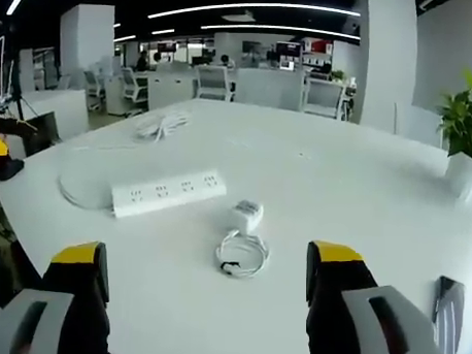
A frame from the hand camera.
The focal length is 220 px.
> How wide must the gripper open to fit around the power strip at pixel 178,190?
5.4cm
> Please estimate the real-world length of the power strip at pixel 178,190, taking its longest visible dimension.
19.8cm
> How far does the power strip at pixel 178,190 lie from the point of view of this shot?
36.7cm
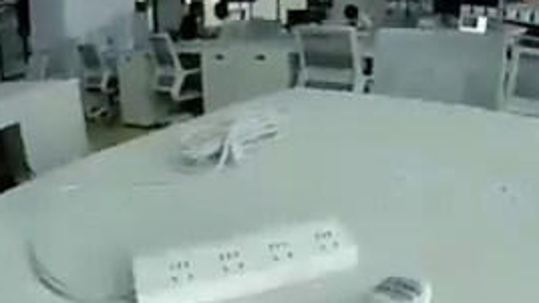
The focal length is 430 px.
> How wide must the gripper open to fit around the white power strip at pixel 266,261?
5.3cm
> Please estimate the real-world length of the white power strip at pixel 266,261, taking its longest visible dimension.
19.9cm
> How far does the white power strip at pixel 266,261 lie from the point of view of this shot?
36.5cm
